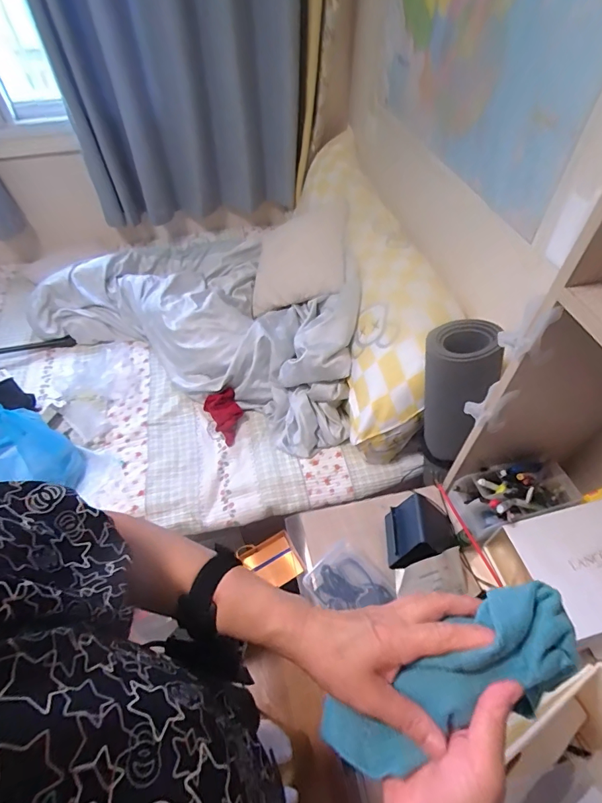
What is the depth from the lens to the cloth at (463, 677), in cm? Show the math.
Edges: (342, 760), (567, 613)
True span across the line of sight ≈ 19.9 cm
Span in pixels = √((567 - 342)² + (760 - 613)²) = 269 px
Focal length ≈ 410 px
Depth = focal length × true span / span in pixels = 410 × 19.9 / 269 = 30.3 cm
